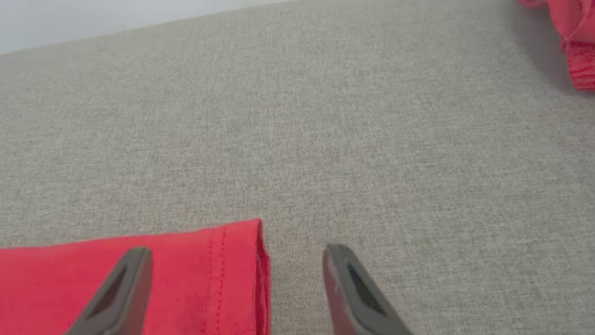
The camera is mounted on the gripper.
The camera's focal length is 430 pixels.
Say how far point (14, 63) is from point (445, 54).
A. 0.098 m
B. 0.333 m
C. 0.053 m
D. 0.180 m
B

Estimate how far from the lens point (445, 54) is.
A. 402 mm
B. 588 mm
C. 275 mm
C

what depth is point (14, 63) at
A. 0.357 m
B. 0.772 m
A

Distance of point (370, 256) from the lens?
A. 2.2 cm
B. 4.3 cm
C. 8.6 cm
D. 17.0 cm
D

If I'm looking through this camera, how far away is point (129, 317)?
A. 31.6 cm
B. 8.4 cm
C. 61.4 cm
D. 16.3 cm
B

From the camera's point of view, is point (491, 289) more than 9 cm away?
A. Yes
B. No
A

